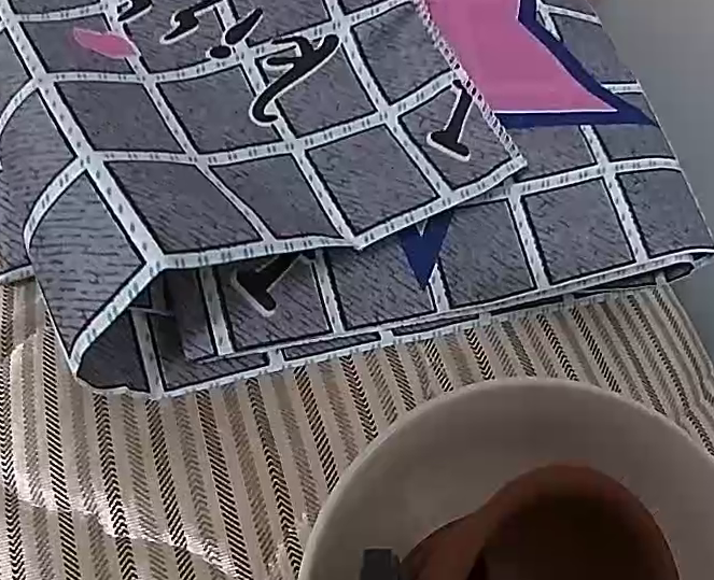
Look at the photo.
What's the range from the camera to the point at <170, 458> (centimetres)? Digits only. 18.4
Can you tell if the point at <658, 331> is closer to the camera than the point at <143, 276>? No.
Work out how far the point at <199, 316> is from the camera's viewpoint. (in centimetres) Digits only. 20.1
